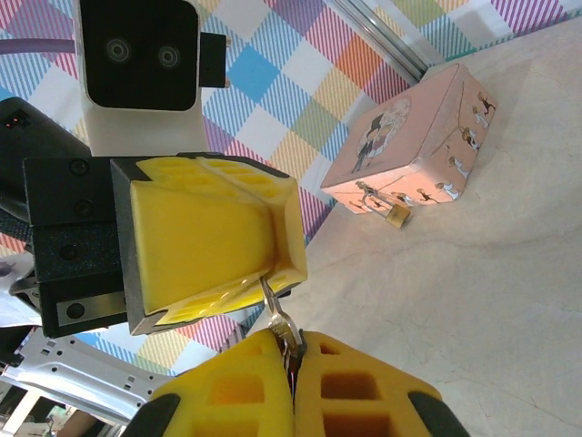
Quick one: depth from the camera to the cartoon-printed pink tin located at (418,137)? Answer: 0.460 metres.
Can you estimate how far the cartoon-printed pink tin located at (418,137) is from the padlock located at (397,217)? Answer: 0.121 metres.
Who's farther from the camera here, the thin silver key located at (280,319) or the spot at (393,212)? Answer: The spot at (393,212).
